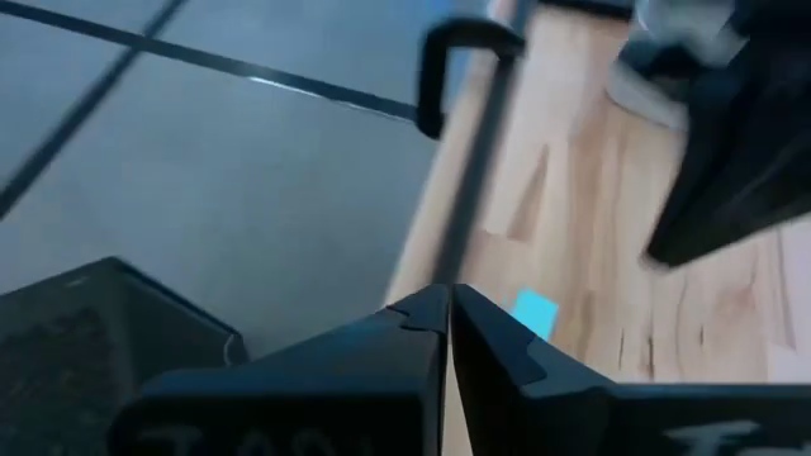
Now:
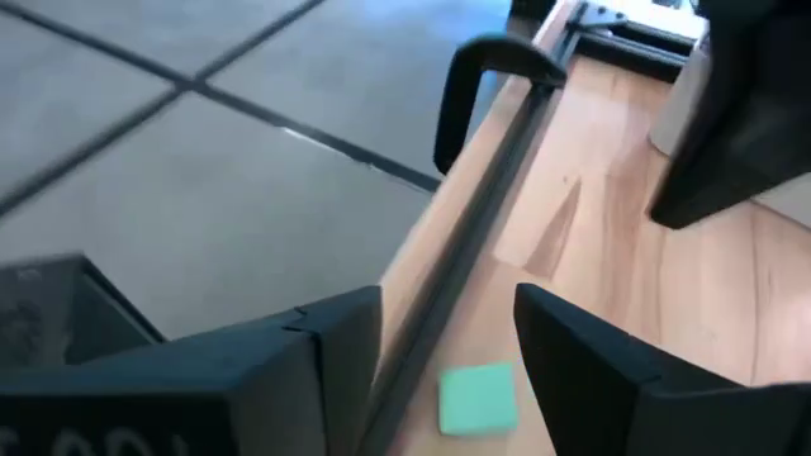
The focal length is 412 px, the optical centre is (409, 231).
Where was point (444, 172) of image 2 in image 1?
[428, 138]
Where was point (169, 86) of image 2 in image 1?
[120, 50]
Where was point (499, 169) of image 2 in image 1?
[478, 150]
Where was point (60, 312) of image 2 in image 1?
[116, 311]
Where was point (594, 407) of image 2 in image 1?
on the gripper
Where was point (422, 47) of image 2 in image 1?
out of view
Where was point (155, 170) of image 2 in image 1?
[133, 145]
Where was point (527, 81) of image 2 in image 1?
[492, 53]
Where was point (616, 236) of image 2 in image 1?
[580, 192]
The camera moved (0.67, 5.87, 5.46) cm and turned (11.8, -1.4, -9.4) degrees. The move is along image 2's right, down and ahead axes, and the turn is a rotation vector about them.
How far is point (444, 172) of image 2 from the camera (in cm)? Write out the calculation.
Same point in image 1: (428, 138)
Lens distortion: small
With the camera's turn undone = (428, 138) rotated by (-11.8, 1.4, 9.4) degrees = (445, 229)
Parallax in y = 229 − 172 = 57 px
Pixels from centre = 229 − 231 = -2 px
Depth = (focal length × move down − pixels from centre × move ahead) / parallax = (412 × 5.87 − (-2) × 5.46) / 57 = (2418.44 − (-10.92)) / 57 = 2429.36 / 57 = 42.6 cm
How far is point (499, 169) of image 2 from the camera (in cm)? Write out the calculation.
Same point in image 1: (478, 150)
Lens distortion: small
With the camera's turn undone = (478, 150) rotated by (-11.8, 1.4, 9.4) degrees = (492, 248)
Parallax in y = 248 − 169 = 79 px
Pixels from centre = 248 − 231 = 17 px
Depth = (focal length × move down − pixels from centre × move ahead) / parallax = (412 × 5.87 − 17 × 5.46) / 79 = (2418.44 − 92.82) / 79 = 2325.62 / 79 = 29.4 cm
